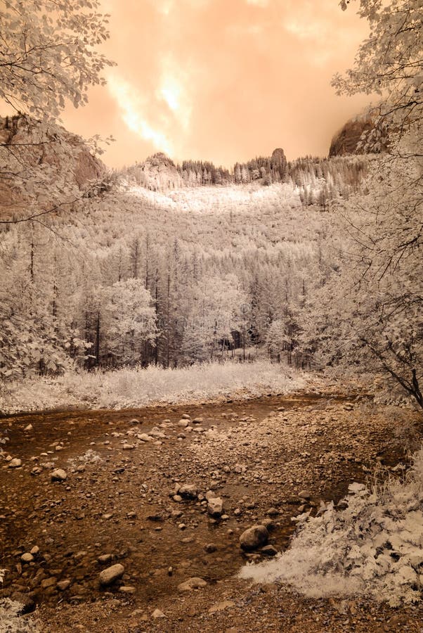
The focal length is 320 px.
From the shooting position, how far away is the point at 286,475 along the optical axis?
8.49 meters

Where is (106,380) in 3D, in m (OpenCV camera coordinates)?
(-7.19, 4.36, 22.05)

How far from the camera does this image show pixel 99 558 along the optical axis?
18.0 ft

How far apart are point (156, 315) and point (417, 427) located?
31.9 m

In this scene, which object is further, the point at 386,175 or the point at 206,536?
the point at 386,175

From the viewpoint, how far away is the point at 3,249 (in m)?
4.54

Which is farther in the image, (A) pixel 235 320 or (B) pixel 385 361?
(A) pixel 235 320

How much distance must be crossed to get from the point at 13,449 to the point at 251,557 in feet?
28.5

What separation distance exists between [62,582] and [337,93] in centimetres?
879

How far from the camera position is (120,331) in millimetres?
34875

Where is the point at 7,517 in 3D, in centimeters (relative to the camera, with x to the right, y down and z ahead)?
(-428, 420, 675)

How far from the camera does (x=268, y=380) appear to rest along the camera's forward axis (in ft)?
74.6

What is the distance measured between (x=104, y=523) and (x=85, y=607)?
2307 mm

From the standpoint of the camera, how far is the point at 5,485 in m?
8.01

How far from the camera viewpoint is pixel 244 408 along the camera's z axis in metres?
16.2

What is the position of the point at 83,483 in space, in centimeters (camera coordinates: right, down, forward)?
(-323, 423, 816)

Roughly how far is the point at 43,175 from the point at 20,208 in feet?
1.90

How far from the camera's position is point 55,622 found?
13.3ft

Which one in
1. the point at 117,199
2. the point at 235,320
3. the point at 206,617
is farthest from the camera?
the point at 235,320

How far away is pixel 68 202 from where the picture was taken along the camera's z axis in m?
4.39

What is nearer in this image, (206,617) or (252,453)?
(206,617)

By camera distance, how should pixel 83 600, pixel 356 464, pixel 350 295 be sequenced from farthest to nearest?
1. pixel 356 464
2. pixel 350 295
3. pixel 83 600

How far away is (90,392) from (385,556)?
18.9m
